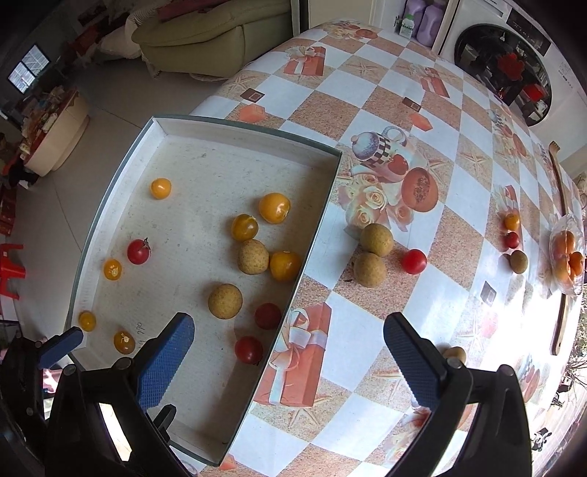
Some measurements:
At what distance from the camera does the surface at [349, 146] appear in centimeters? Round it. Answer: 21
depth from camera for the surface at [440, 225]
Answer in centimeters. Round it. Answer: 18
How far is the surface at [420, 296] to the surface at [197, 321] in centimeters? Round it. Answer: 19
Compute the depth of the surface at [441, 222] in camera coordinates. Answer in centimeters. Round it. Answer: 18
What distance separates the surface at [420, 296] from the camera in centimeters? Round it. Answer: 17
